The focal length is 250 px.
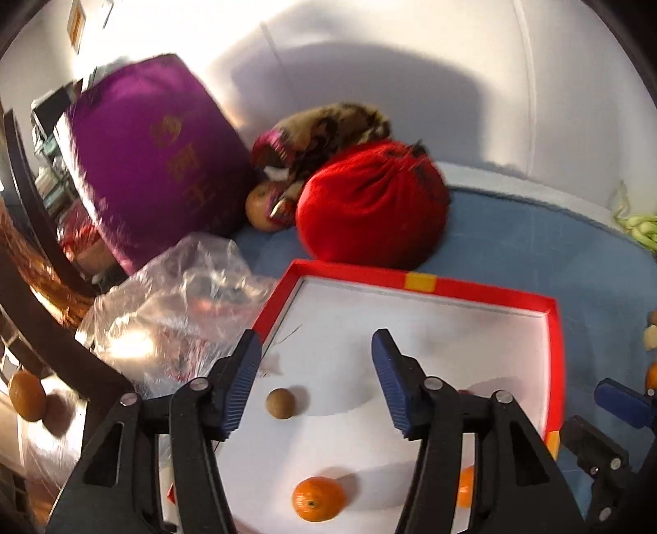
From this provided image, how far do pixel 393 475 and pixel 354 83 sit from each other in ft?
1.542

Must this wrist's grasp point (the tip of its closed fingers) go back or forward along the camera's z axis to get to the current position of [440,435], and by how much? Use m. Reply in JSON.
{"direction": "back", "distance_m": 0.079}

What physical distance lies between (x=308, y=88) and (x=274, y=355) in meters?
0.417

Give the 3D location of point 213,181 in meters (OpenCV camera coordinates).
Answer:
(-0.145, -0.124, 0.322)

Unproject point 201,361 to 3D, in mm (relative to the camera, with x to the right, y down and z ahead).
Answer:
(-119, 96, 234)

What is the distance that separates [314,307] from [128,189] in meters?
0.273

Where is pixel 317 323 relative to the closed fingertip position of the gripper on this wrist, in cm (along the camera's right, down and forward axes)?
(0.2, 1.4, 9.9)

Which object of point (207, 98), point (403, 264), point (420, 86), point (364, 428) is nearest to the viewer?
point (364, 428)

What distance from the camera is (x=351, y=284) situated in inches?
9.69

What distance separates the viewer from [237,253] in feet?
0.992

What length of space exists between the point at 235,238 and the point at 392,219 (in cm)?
26.0

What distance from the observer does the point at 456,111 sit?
262mm

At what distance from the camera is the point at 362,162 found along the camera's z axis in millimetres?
234

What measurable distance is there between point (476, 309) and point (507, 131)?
26.0 cm

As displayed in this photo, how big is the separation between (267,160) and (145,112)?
17.2 centimetres

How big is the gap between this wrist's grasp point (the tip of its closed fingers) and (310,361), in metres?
0.087

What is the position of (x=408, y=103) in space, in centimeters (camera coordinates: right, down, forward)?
(13.6, -24.5, 29.7)

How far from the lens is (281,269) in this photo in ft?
1.030

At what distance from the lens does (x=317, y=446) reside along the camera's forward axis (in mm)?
156

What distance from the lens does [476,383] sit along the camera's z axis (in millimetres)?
152

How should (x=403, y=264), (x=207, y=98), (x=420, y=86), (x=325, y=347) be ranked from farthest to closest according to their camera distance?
(x=207, y=98)
(x=420, y=86)
(x=403, y=264)
(x=325, y=347)

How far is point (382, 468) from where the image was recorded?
133mm

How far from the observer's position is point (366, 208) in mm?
225

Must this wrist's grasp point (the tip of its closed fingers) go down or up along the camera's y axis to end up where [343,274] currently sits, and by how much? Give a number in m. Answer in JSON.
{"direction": "up", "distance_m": 0.031}

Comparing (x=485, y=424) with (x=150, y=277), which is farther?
(x=150, y=277)

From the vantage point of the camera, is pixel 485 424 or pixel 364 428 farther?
pixel 364 428
